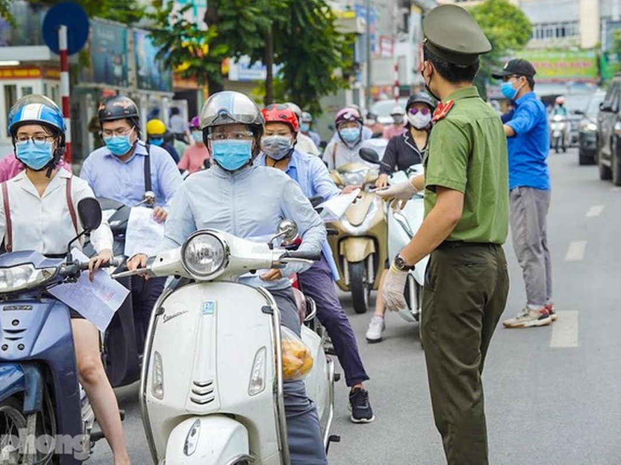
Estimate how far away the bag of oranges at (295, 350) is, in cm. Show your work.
Edges: (285, 327), (289, 380)
True span ≈ 20.5 cm
Apparent span = √((289 − 285)² + (380 − 327)²) = 53 px
Focal length ≈ 1960 px
Depth = focal length × true span / apparent span = 1960 × 20.5 / 53 = 758.1 cm
